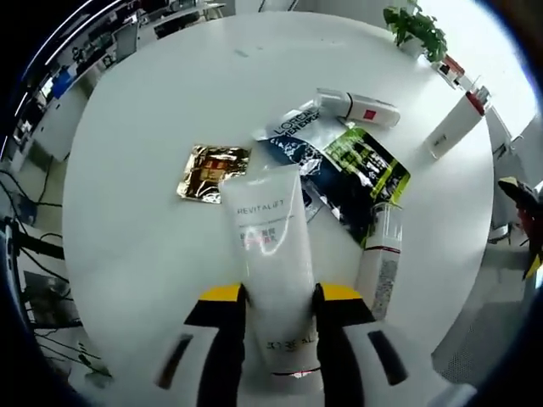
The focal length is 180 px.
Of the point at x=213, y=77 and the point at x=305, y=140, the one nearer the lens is the point at x=305, y=140.
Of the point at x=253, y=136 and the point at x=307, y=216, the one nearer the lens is the point at x=307, y=216.
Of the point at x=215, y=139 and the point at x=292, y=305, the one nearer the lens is the point at x=292, y=305.
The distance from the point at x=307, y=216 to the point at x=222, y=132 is 13.1 cm.
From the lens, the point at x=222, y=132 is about 18.6 cm away.
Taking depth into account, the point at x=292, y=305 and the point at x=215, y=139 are 17.6 cm apart.
